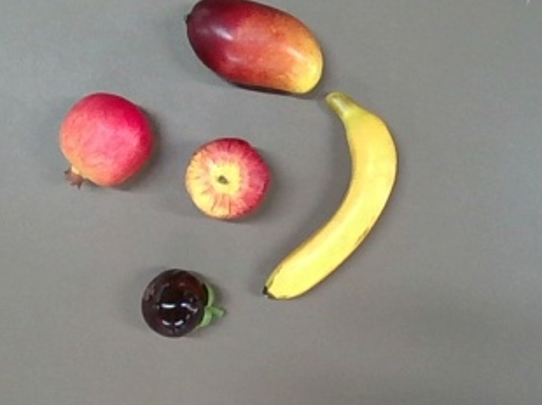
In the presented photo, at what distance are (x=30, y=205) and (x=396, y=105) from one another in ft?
1.155

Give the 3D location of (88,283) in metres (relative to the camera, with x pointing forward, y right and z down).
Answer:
(0.640, -0.177, 0.079)

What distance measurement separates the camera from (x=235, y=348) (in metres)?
0.639

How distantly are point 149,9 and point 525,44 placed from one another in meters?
0.334

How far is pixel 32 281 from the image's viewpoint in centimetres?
64.1

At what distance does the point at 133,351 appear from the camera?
2.104 ft

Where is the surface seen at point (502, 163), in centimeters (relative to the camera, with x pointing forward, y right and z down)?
(63.3, 20.7, -3.3)

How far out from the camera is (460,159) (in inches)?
24.95

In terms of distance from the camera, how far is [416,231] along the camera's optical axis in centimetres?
63.6

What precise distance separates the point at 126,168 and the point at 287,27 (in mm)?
178

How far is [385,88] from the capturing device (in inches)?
24.90

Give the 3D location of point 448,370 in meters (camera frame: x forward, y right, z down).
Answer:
(0.638, 0.167, 0.160)

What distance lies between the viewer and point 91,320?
64.1 cm

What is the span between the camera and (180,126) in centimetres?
63.5

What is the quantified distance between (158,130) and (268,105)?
0.340 feet

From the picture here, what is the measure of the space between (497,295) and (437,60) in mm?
220

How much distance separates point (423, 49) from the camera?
631 millimetres

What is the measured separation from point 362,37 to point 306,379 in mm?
318
